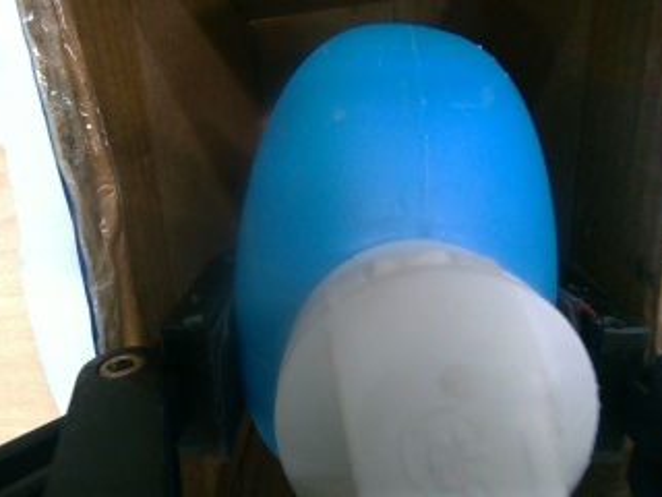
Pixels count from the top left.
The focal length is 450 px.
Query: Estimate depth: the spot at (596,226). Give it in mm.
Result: 74 mm
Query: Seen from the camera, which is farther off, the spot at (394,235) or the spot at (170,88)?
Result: the spot at (170,88)
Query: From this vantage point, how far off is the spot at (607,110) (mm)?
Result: 84 mm
